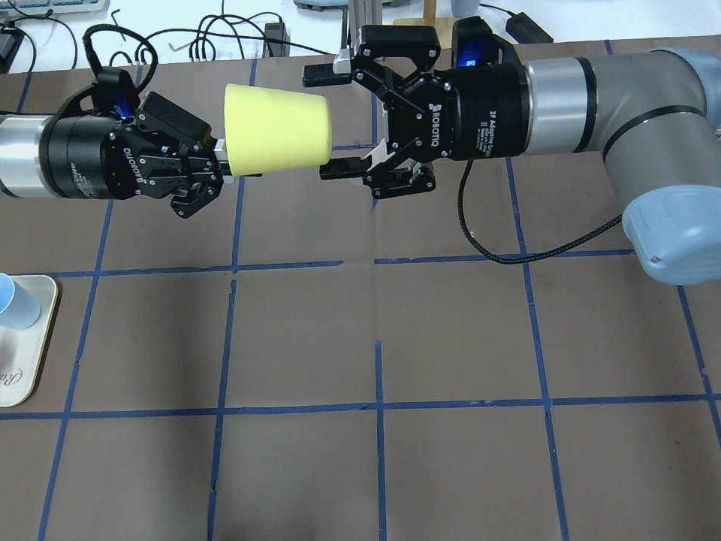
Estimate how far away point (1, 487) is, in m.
0.767
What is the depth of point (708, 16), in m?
1.165
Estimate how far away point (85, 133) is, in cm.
45.0
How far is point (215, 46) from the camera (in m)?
1.193
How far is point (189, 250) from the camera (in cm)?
91.2
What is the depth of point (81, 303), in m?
0.882
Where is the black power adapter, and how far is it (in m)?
(520, 26), 1.163 m
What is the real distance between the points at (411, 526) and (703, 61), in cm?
62.6
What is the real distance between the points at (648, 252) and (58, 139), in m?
0.474
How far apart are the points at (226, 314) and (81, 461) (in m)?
0.296
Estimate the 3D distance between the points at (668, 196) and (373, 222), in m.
0.601
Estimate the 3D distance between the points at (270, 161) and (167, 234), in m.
0.562
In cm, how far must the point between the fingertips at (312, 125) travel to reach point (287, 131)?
2.6
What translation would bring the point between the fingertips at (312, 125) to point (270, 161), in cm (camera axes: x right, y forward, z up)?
-3.5, -0.1, -3.0
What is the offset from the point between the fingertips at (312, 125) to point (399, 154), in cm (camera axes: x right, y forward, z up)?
7.3, 0.3, -2.3
